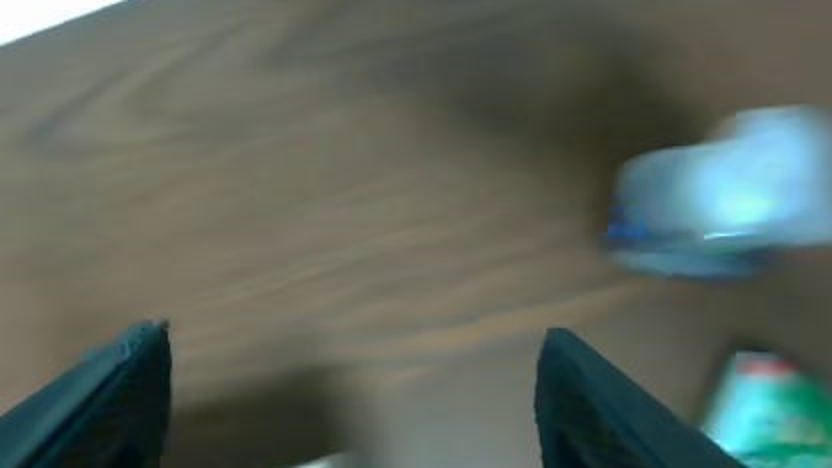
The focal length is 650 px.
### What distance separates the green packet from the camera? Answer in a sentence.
The distance from the camera to the green packet is 335mm.

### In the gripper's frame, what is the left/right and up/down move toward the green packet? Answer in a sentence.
In the plane perpendicular to the gripper's axis, the tool must move to align with the green packet by 218mm to the right and 202mm down.

